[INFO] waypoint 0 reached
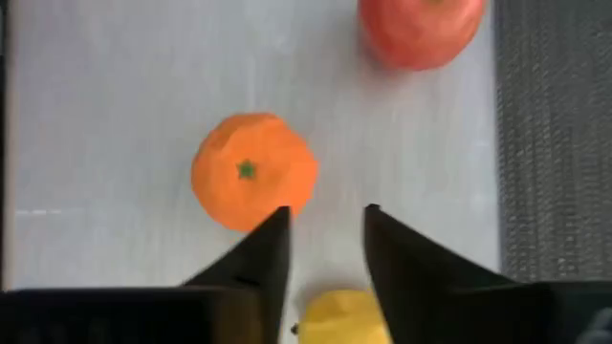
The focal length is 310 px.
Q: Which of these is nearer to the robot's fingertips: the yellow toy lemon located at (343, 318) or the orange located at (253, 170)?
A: Should be the orange.
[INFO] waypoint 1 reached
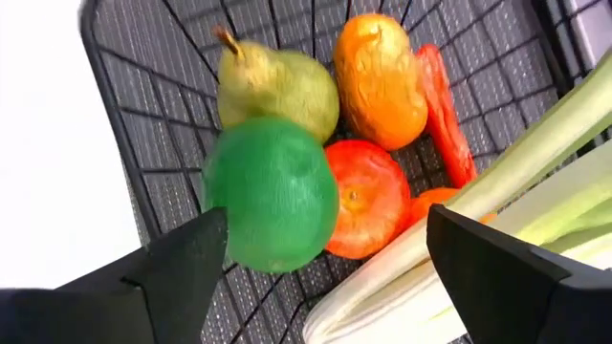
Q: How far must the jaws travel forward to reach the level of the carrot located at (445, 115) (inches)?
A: 4.7 in forward.
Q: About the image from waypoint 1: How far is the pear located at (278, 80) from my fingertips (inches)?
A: Close to 3.6 in.
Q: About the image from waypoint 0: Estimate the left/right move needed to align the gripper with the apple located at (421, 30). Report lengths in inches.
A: 2.1 in to the right, approximately.
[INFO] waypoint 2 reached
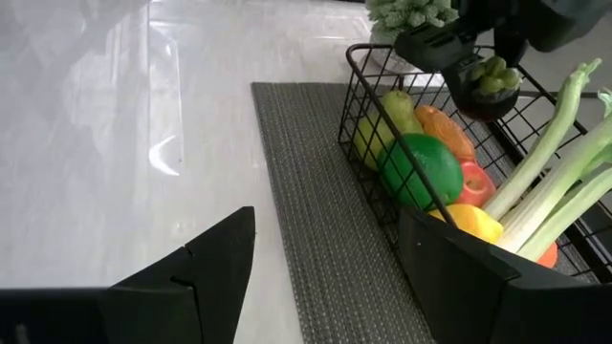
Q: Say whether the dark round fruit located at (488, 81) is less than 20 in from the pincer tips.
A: Yes
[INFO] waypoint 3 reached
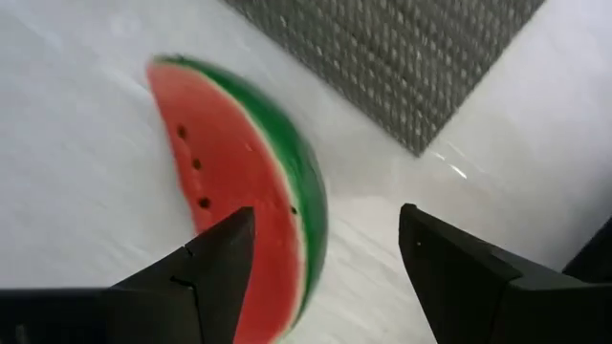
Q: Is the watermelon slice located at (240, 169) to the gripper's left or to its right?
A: My answer: left.
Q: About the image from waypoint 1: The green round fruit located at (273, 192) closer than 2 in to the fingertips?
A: Yes
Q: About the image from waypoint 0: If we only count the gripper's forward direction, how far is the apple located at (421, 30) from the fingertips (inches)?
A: Roughly 3.5 in.
